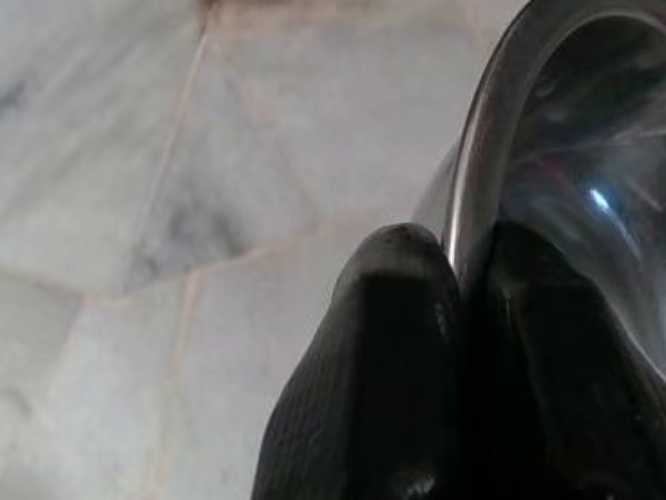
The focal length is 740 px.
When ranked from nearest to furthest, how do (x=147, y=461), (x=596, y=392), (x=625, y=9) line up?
(x=596, y=392) → (x=625, y=9) → (x=147, y=461)

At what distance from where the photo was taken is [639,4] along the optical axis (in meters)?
0.14

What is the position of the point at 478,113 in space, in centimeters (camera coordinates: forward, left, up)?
(9.8, -2.0, 1.9)

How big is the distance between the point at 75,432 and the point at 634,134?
0.63 metres

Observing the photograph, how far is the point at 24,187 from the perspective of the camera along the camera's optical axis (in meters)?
0.73

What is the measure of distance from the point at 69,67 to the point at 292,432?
0.76 m

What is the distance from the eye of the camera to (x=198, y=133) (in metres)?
0.74

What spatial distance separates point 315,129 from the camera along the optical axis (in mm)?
733

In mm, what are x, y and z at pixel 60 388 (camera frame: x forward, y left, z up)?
(707, 246, -125)

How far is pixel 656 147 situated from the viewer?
0.19 m

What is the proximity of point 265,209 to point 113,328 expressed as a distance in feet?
0.58

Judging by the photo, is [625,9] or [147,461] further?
[147,461]

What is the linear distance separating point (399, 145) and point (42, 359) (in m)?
0.39

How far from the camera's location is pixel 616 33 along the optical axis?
0.498 feet

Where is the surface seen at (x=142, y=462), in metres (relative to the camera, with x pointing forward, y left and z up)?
(0.695, 0.169, -0.190)

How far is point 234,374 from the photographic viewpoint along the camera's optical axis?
703 mm

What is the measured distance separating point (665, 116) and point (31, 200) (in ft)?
2.17

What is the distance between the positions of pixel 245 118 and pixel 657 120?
1.929 feet

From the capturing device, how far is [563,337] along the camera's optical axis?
6.8 cm

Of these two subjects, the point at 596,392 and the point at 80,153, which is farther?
the point at 80,153

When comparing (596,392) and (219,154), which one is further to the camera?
(219,154)

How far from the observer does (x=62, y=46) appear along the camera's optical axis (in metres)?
0.76

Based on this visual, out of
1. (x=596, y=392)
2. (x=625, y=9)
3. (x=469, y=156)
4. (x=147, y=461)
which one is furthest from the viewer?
(x=147, y=461)
